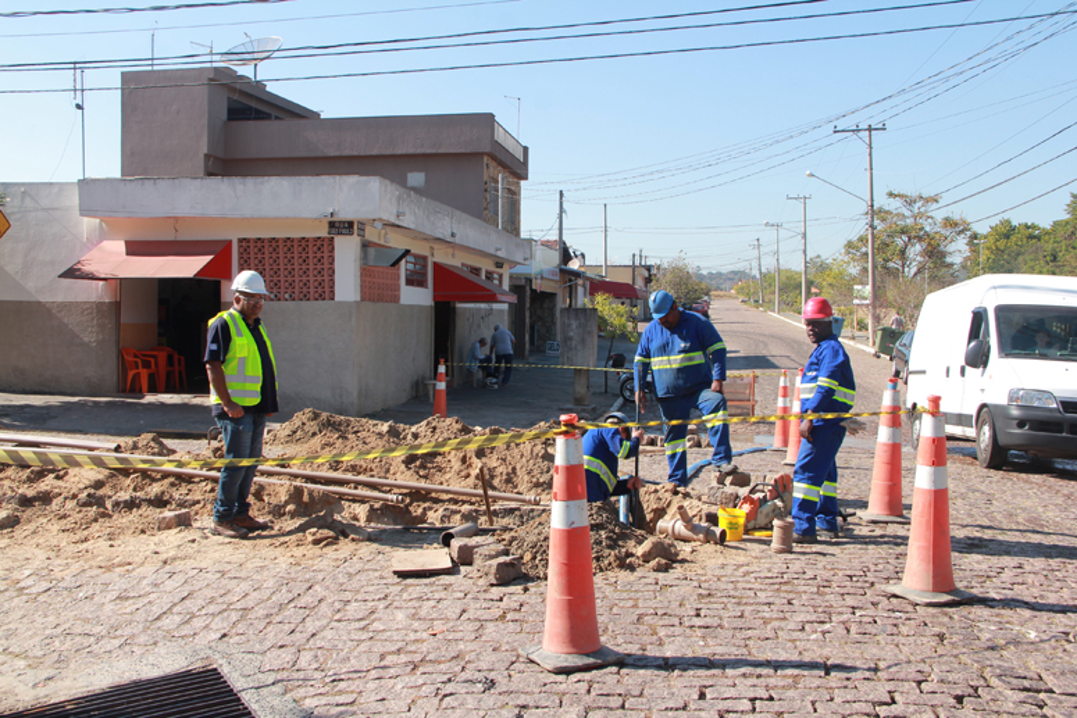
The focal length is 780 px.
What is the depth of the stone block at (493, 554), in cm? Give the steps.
Endpoints: (472, 562), (508, 549)
Actual size ≈ 23.6 cm
Size in pixels = √((508 − 472)² + (562 − 549)²) = 38 px
Depth = focal length × actual size / size in pixels = 780 × 23.6 / 38 = 484.4 cm
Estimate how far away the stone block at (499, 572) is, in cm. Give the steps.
Endpoints: (481, 570), (522, 570)
Actual size ≈ 24.1 cm
Size in pixels = 522 − 481 = 41 px
Depth = focal length × actual size / size in pixels = 780 × 24.1 / 41 = 458.5 cm
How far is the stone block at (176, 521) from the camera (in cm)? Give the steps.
Endpoints: (156, 522), (191, 517)
Actual size ≈ 25.6 cm
Size in pixels = √((191 − 156)² + (522 − 517)²) = 35 px
Depth = focal length × actual size / size in pixels = 780 × 25.6 / 35 = 570.5 cm
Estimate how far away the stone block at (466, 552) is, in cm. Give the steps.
Endpoints: (449, 545), (494, 542)
Actual size ≈ 28.5 cm
Size in pixels = √((494 − 449)² + (545 − 542)²) = 45 px
Depth = focal length × actual size / size in pixels = 780 × 28.5 / 45 = 494.0 cm
